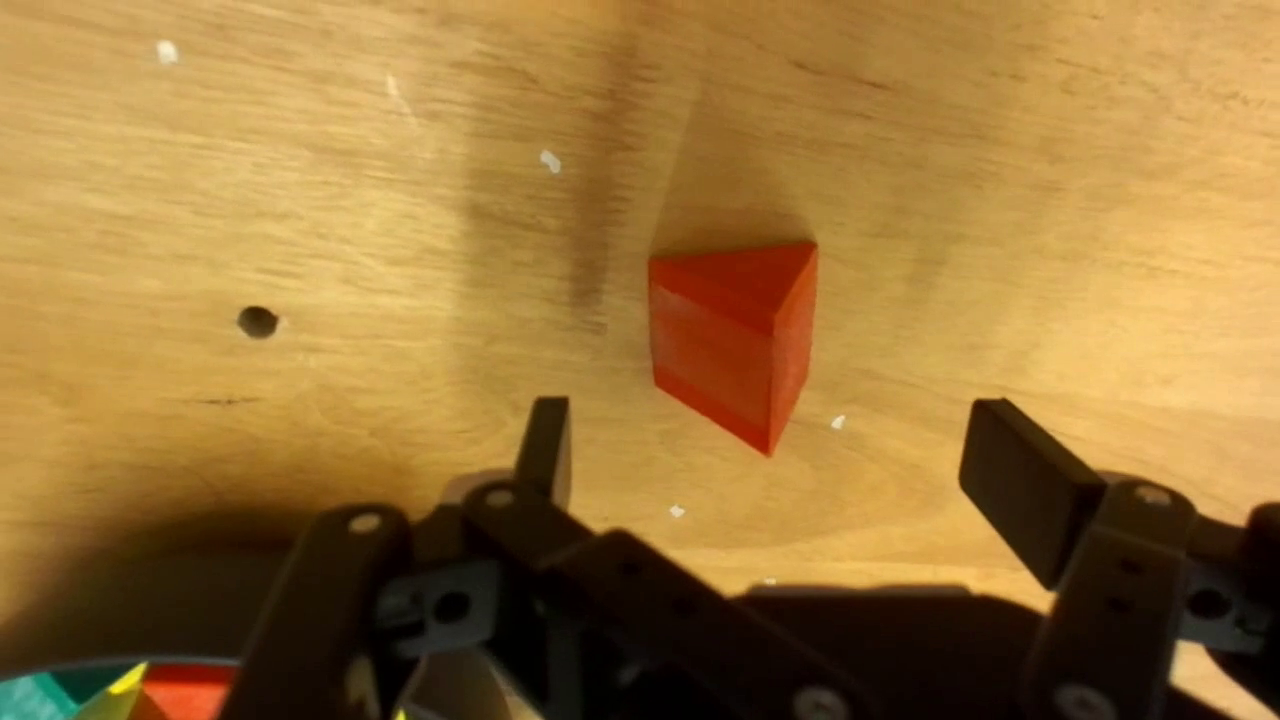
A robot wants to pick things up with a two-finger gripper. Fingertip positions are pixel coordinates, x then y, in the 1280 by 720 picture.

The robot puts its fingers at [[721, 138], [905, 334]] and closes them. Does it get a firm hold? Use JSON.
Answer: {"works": false, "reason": "slips"}

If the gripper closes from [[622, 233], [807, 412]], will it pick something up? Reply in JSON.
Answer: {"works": true}

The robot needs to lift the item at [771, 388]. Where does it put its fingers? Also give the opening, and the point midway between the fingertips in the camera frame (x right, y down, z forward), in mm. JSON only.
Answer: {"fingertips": [[719, 439], [751, 205]], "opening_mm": 70, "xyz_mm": [24, -8, 197]}

